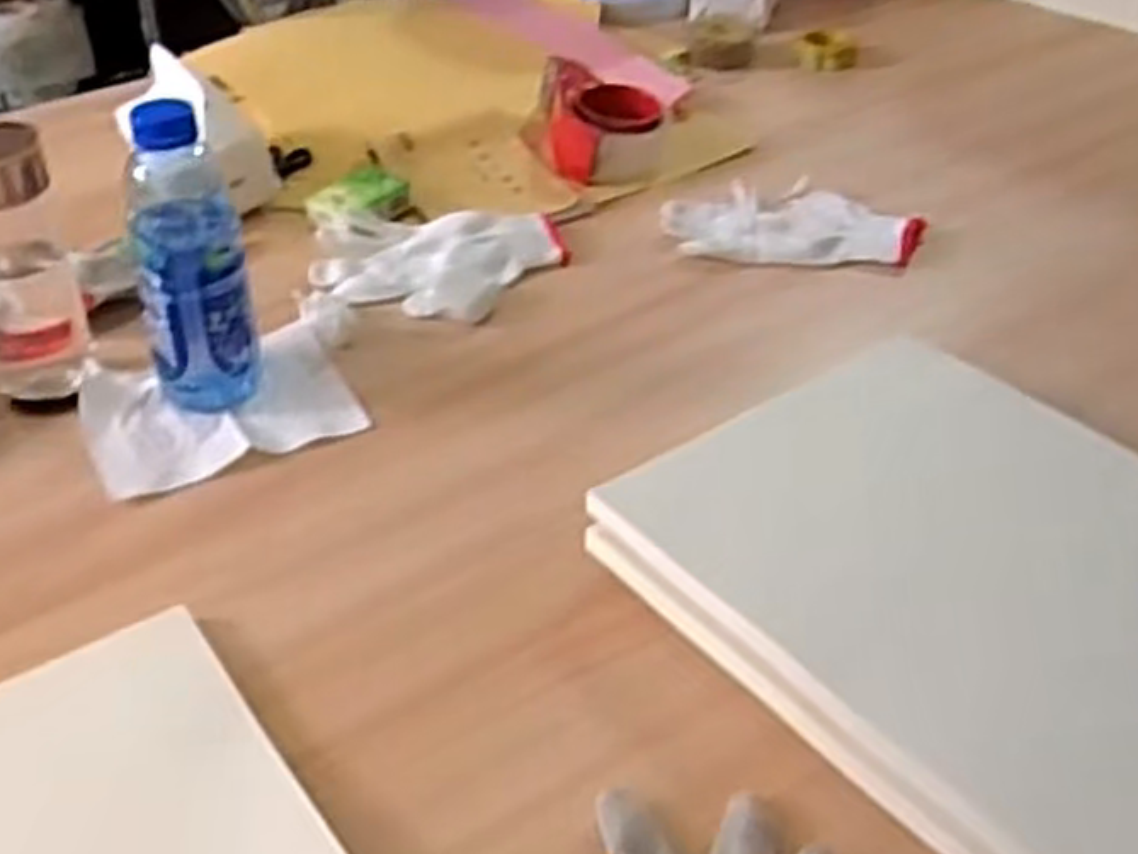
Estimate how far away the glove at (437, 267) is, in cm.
97.8
